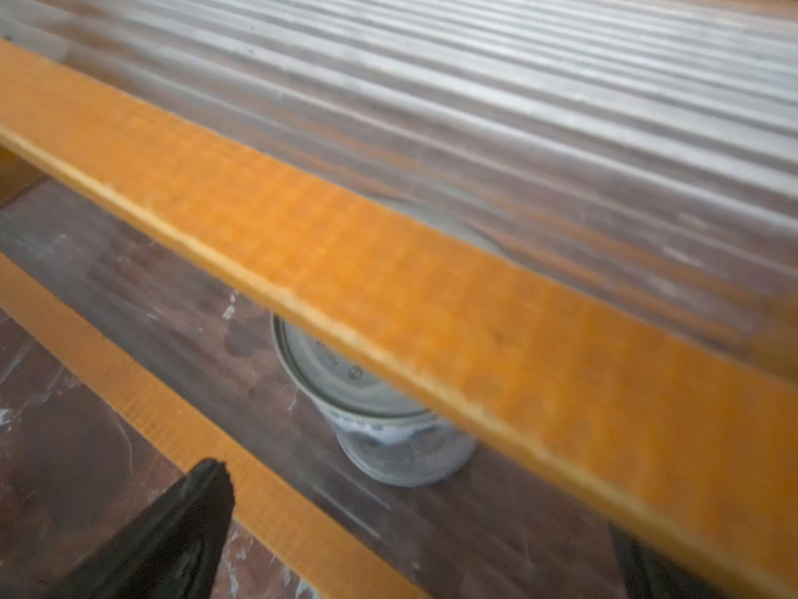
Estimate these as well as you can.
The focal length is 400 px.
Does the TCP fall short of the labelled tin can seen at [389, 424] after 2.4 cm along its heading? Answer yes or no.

no

